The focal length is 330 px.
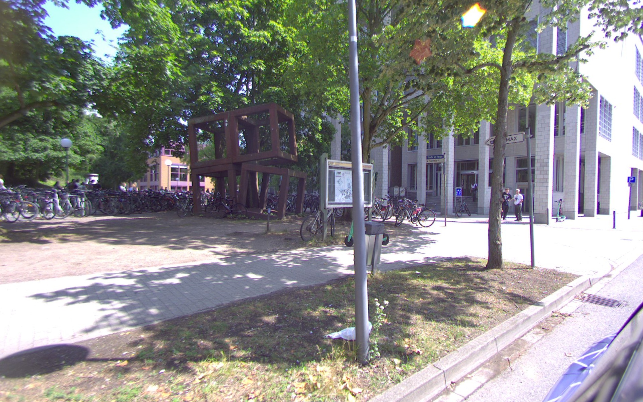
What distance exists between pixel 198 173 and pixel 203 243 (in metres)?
7.71

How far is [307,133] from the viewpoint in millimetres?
20240

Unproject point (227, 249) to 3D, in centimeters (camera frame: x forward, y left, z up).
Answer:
(747, 201, -112)

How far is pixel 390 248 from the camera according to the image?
811 cm

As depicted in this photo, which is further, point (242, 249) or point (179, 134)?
point (179, 134)

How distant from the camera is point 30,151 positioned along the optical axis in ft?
82.6

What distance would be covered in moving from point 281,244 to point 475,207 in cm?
2228

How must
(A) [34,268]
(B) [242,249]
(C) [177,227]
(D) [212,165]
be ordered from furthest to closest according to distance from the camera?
(D) [212,165]
(C) [177,227]
(B) [242,249]
(A) [34,268]

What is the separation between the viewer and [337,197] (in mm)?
9092

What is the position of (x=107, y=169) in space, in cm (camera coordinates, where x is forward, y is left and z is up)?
(4361, 2750, 351)

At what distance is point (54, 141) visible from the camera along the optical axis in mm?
26967

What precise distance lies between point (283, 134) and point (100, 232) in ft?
43.3

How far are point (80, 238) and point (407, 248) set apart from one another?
26.1ft

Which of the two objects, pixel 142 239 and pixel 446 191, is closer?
pixel 142 239

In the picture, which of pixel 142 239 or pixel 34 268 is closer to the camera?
pixel 34 268

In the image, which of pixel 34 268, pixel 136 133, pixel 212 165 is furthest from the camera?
pixel 136 133

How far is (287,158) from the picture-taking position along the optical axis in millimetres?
14716

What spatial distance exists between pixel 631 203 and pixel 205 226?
41142 millimetres

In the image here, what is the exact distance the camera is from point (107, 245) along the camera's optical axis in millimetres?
7370

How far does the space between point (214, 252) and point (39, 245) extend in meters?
3.60

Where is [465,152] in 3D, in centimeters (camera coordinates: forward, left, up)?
(3164, -1407, 412)

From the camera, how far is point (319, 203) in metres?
8.64

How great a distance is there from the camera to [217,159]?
1465 centimetres
